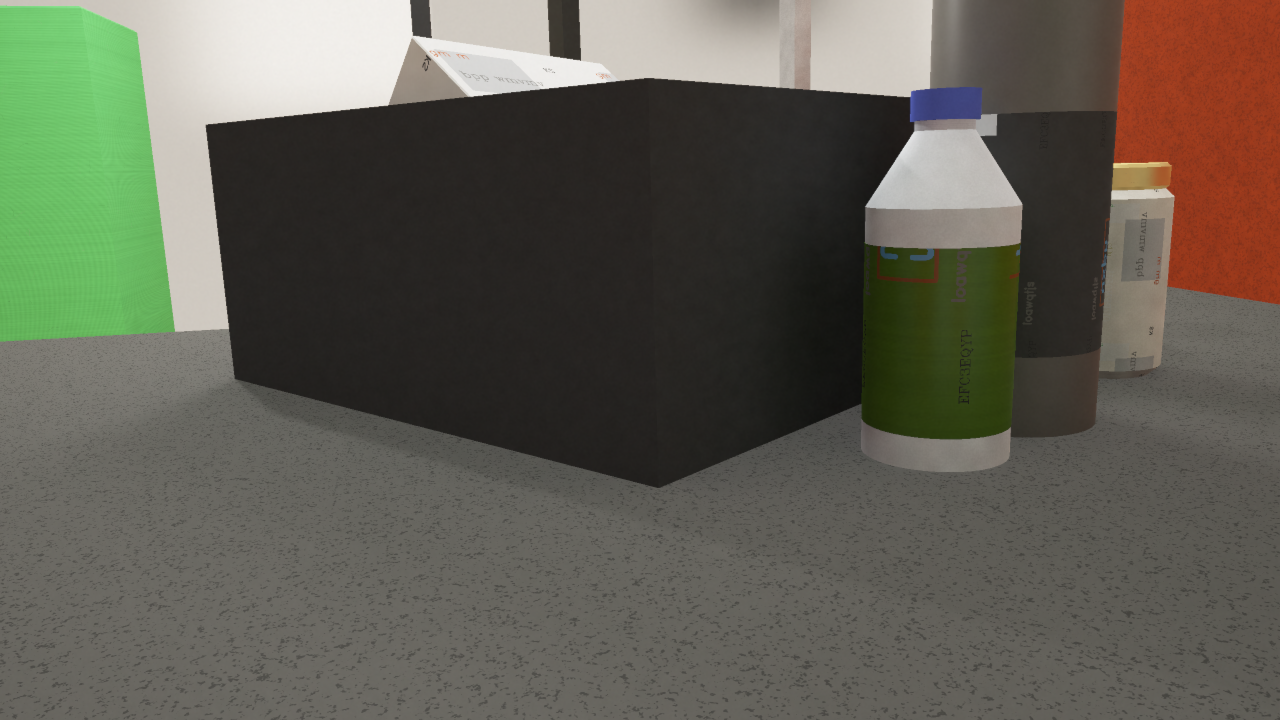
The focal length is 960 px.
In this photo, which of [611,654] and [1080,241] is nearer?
[611,654]

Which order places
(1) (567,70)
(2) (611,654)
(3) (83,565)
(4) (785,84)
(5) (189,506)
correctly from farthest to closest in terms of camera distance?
(4) (785,84) → (1) (567,70) → (5) (189,506) → (3) (83,565) → (2) (611,654)

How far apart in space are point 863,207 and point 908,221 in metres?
0.12

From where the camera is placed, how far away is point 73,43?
1.61 meters

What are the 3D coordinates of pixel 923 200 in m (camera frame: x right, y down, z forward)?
(0.120, -0.067, 0.404)

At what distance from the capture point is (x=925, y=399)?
41.8 centimetres

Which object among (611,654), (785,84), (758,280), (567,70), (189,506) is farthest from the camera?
(785,84)

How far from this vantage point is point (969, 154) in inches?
16.07

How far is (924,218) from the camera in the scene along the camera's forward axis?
1.323 feet

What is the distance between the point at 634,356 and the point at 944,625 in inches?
6.85

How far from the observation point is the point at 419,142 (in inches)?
18.87

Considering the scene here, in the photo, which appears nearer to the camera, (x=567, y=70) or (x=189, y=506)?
(x=189, y=506)

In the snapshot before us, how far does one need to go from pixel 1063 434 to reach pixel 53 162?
5.662 feet

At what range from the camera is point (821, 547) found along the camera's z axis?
0.34m

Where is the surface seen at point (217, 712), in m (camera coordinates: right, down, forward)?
(-0.110, 0.092, 0.249)

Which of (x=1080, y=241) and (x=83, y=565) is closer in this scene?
(x=83, y=565)

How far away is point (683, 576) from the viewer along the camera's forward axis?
0.32 metres

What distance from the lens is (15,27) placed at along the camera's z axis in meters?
1.59

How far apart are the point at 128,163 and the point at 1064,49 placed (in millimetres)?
1792

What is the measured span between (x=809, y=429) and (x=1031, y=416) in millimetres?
107

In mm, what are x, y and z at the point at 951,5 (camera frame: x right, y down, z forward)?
(148, -169, 456)

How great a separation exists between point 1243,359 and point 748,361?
388 mm

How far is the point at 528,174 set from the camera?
0.43 m
